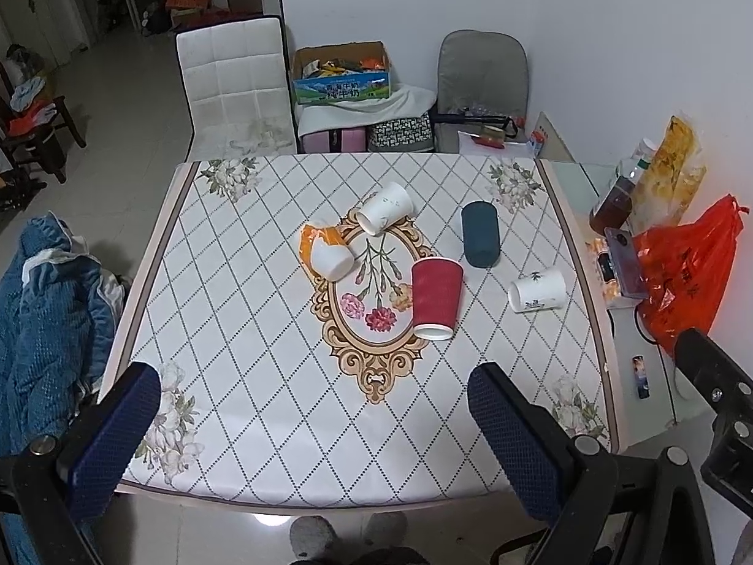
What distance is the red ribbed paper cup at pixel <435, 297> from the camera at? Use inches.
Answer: 28.5 inches
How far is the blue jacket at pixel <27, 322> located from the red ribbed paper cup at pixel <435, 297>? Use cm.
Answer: 117.2 centimetres
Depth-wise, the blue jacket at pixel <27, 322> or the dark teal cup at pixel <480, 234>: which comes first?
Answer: The dark teal cup
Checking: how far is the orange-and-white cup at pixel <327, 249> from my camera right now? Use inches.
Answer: 31.0 inches
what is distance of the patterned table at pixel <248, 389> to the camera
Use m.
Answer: 0.714 metres
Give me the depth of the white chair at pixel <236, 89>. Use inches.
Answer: 62.3 inches
